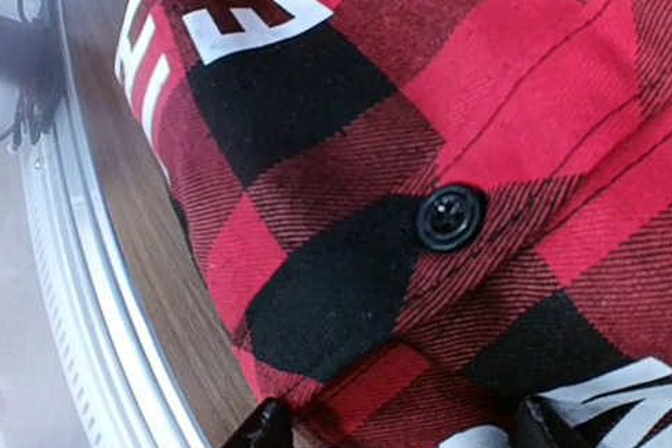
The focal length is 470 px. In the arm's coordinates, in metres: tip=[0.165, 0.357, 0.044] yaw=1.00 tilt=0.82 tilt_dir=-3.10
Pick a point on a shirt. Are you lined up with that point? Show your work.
Shirt: at (481, 108)
Going straight down, the gripper lands at: (403, 425)
Error right in the picture ≈ 0.025 m
Error up in the picture ≈ 0.063 m
Picture right, in the arm's axes = (cos(yaw), sin(yaw)) = (cos(1.00), sin(1.00)) = (0.540, 0.841)
Picture up, in the arm's axes = (-sin(yaw), cos(yaw)) = (-0.841, 0.540)
Move = error right × picture right + error up × picture up = 0.025 × (0.540, 0.841) + 0.063 × (-0.841, 0.540) = (-0.039, 0.055) m
New position = tip + move = (0.165, 0.357) + (-0.039, 0.055) = (0.126, 0.412) m
Distance to move = √((-0.039)² + 0.055²) = 0.067 m
Lined up (within 0.02 m)? 0.067 ≥ 0.02, so no
